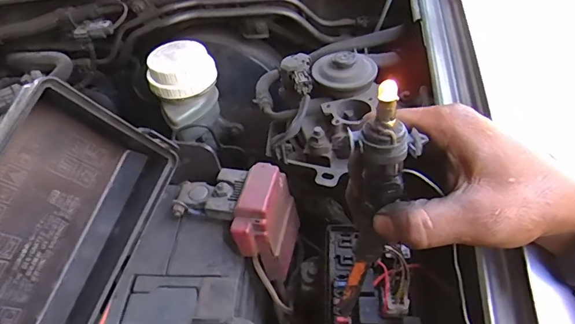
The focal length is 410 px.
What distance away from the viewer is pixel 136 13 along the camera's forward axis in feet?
1.763

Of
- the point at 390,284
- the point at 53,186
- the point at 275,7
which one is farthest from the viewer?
the point at 275,7

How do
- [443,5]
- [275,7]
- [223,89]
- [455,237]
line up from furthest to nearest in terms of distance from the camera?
[223,89], [275,7], [443,5], [455,237]

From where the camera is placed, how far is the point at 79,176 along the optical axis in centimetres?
24.4

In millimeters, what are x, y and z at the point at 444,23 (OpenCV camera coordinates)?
(167, -147, 437)

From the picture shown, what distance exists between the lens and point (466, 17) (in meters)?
0.396

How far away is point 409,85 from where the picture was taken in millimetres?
474

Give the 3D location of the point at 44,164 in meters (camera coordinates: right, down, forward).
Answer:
(-0.136, 0.001, 0.229)

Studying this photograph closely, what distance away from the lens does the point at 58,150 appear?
0.234m

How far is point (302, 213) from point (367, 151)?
0.258 metres

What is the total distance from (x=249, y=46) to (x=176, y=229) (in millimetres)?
318

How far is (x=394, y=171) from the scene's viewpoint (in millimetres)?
225

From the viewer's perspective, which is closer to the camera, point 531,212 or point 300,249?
point 531,212

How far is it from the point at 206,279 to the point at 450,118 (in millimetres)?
231

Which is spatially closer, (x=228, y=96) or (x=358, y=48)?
(x=358, y=48)

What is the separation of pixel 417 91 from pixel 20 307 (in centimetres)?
41.2

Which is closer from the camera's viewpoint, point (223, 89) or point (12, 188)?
point (12, 188)

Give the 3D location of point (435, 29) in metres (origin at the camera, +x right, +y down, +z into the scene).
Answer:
(0.156, -0.140, 0.433)

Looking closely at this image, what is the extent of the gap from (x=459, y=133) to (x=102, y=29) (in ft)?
1.501

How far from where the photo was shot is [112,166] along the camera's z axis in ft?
0.850

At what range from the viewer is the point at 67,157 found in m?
0.238

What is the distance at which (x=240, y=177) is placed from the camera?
38.3 cm

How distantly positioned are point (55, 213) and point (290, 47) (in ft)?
1.468
